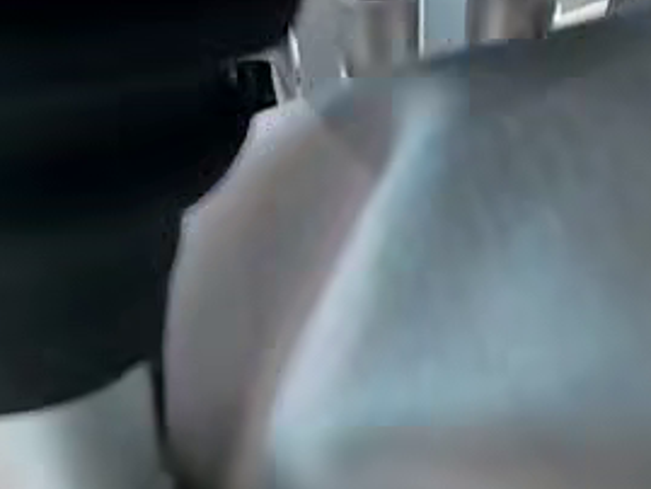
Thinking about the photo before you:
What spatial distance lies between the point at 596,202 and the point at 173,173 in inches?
2.87

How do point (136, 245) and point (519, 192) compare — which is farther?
point (519, 192)

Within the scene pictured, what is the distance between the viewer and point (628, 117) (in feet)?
0.405

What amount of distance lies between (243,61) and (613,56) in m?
0.086

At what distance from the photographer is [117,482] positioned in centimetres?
8.9

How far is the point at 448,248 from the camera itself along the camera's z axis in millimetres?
112

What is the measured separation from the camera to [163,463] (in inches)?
3.77

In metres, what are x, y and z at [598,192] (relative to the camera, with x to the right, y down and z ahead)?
(0.042, -0.008, 0.115)

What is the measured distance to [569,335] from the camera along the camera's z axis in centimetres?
10.2

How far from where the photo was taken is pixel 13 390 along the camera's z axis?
2.94 inches

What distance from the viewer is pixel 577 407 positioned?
9.6 centimetres

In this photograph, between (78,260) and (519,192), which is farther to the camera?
(519,192)

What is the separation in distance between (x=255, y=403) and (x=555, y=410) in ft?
0.134

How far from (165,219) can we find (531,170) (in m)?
0.069

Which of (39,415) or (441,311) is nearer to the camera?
(39,415)

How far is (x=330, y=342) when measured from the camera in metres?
0.107

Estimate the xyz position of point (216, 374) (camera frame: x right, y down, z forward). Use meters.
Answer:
(-0.015, 0.019, 0.111)

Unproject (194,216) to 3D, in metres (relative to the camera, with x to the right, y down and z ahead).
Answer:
(-0.020, -0.004, 0.123)

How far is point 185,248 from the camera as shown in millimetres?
119

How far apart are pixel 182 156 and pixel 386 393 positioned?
49 mm
